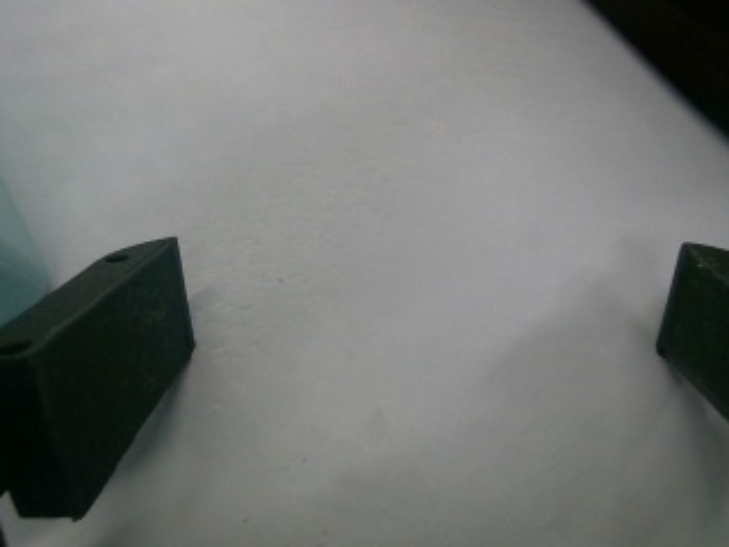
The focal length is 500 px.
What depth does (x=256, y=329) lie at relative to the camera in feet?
0.325

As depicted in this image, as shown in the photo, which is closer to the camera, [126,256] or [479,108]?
[126,256]

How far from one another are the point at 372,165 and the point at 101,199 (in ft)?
0.198

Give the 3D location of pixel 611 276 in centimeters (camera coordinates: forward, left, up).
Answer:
(10.2, -5.2, -0.1)

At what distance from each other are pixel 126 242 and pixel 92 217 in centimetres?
1.0

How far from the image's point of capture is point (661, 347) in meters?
0.093

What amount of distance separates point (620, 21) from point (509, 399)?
11.2cm

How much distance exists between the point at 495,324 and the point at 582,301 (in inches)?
0.76

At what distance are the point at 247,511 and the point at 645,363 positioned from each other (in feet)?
0.260

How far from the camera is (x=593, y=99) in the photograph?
122mm

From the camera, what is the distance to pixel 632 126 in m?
0.118

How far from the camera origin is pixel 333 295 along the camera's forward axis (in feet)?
0.332

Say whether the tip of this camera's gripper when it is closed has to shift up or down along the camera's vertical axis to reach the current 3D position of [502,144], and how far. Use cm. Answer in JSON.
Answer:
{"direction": "up", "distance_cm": 2.6}

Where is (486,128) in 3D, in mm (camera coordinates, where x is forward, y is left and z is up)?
(118, -30, 35)

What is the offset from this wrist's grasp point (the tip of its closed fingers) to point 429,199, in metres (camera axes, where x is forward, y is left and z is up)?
(0.003, -0.003, 0.012)

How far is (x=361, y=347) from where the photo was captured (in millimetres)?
97

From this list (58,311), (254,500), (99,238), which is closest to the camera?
(58,311)

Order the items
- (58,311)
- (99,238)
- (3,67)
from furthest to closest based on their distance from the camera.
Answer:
(3,67) → (99,238) → (58,311)

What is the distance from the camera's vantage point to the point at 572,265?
0.103m

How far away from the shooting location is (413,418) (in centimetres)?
9.1

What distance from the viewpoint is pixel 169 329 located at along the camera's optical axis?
82 mm

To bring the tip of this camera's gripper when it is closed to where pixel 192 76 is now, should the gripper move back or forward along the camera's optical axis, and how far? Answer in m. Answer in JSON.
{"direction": "forward", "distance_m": 0.019}

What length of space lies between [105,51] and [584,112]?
0.402ft

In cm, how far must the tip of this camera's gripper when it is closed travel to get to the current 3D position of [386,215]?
1.0

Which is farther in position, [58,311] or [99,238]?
[99,238]

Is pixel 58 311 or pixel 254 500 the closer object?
pixel 58 311

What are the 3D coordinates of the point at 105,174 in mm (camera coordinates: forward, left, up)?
(115, 58, 22)
